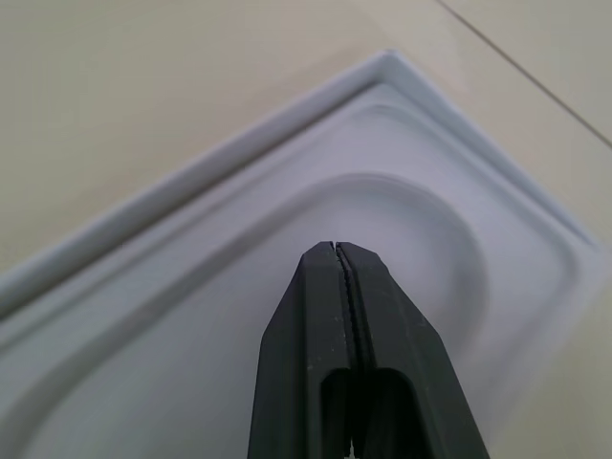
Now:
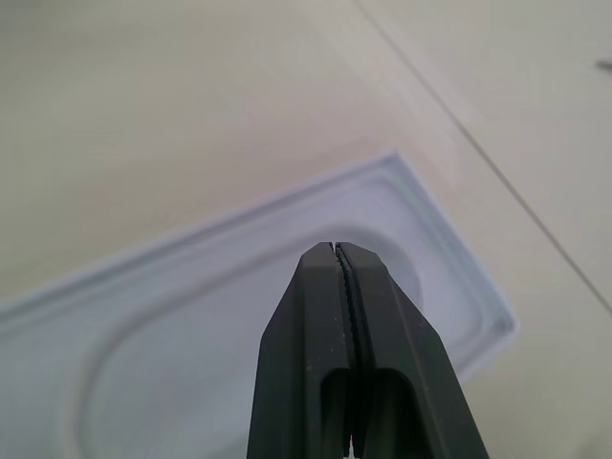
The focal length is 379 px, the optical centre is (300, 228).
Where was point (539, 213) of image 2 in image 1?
[584, 114]
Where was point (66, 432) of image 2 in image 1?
out of view
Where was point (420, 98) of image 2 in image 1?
out of view
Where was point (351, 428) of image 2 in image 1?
on the gripper
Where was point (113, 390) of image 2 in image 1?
out of view
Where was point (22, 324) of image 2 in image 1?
out of view
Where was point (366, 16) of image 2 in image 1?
out of view
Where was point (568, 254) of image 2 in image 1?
out of view
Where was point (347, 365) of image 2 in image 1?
on the gripper
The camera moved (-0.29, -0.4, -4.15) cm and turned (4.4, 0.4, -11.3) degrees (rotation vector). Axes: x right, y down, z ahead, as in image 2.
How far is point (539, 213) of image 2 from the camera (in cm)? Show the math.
In image 1: (584, 114)
Lens distortion: small
With the camera's turn undone = (584, 114) rotated by (-4.4, -0.4, 11.3) degrees = (590, 201)
Shift in x = 590 - 539 = 51 px
Pixels from centre = 590 - 300 = 290 px
Depth = (focal length × move right - pixels from centre × move ahead) / shift = (379 × (-0.29) - 290 × (-4.15)) / 51 = (-109.91 - (-1203.5)) / 51 = 1093.59 / 51 = 21.4 cm
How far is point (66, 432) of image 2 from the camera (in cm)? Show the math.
In image 1: out of view, so can't triangulate
Depth ≈ 11.1 cm
